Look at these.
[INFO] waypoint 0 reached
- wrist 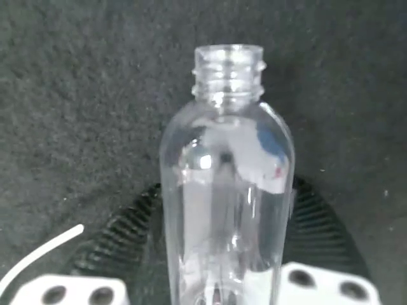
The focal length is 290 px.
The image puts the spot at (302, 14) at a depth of 9 centimetres.
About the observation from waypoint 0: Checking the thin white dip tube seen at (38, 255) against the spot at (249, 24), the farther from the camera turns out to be the thin white dip tube seen at (38, 255).
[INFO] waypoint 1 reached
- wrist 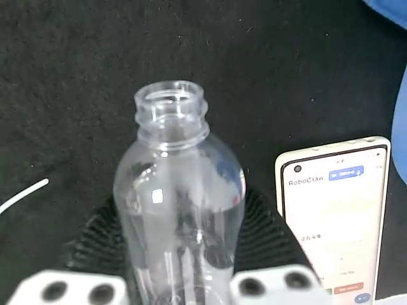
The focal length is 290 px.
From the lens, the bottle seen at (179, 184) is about 10 centimetres away.
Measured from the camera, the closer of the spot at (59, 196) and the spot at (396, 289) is the spot at (59, 196).
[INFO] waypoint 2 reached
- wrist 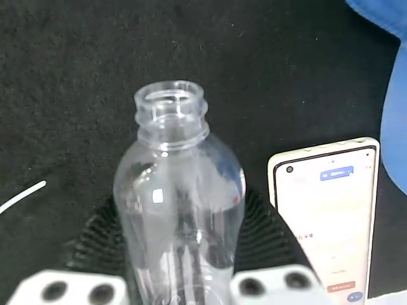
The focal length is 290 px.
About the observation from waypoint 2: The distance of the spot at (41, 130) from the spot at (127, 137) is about 5 centimetres.
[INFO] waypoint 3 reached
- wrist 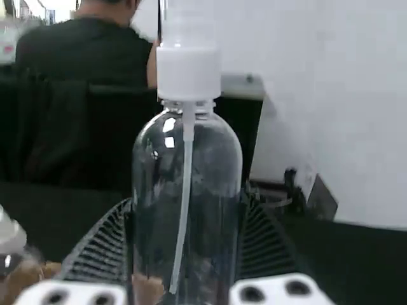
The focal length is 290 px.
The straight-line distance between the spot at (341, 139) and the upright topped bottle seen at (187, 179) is 118 centimetres.
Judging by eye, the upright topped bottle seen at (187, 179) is 10 centimetres from the camera.
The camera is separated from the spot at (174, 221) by 10 centimetres.
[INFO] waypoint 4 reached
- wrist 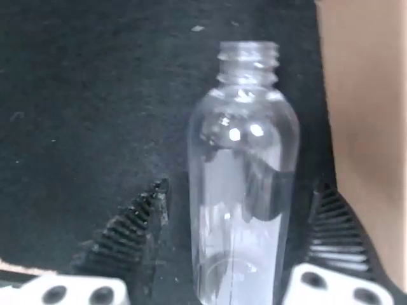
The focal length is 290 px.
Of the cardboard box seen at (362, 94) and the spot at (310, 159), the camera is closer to the cardboard box seen at (362, 94).
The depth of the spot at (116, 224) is 10 centimetres.
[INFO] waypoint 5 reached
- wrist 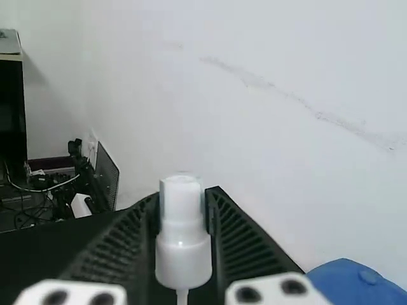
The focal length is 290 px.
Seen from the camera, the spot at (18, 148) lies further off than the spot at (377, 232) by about 127 centimetres.
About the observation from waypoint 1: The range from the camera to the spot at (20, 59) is 16 centimetres.
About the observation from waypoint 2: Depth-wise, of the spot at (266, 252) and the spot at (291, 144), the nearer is the spot at (266, 252).
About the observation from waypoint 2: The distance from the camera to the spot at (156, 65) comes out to 17 centimetres.
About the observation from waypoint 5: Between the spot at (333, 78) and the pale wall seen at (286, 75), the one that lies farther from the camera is the pale wall seen at (286, 75).
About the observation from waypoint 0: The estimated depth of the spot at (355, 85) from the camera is 10 centimetres.
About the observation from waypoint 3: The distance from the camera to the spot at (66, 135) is 59 centimetres.
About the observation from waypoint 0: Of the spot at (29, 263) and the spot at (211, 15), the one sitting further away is the spot at (29, 263).
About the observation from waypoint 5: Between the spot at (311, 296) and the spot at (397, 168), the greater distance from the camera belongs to the spot at (397, 168).
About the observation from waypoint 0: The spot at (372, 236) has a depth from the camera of 13 centimetres.
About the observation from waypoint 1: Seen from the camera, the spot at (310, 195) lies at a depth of 20 centimetres.
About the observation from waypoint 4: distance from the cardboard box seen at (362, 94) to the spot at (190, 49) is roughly 6 centimetres
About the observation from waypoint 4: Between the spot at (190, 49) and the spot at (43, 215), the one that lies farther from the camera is the spot at (43, 215).
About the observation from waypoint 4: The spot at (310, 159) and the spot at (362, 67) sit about 5 centimetres from each other.
